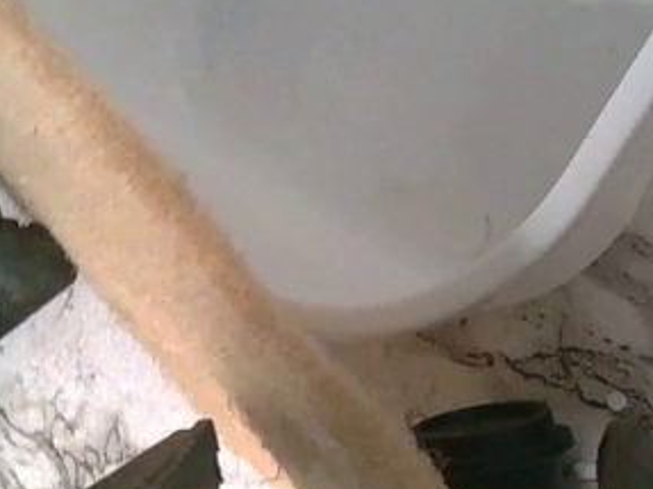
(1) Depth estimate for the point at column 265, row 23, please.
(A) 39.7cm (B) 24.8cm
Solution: B
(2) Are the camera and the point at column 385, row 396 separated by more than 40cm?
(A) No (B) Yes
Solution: A
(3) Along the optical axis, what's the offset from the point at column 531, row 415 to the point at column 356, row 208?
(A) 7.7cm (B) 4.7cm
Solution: B
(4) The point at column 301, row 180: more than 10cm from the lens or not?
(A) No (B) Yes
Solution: B
